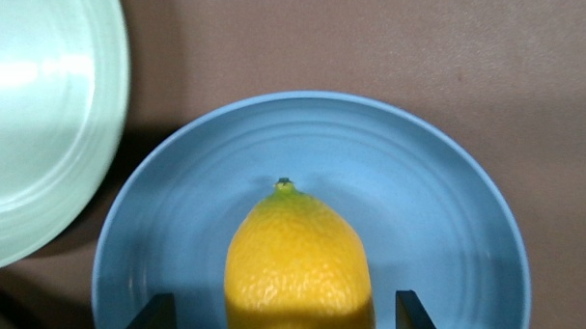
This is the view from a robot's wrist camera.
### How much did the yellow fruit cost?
Can't tell from the photo

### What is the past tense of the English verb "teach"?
The past tense of "teach" is "taught".

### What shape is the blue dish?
The blue dish is round.

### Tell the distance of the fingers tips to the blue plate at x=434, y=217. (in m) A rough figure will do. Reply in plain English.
Straight-line range from the fingertips to the blue plate at x=434, y=217: 0.08 m.

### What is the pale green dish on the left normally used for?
Serving or holding food

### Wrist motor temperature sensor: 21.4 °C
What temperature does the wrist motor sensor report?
21.4 °C

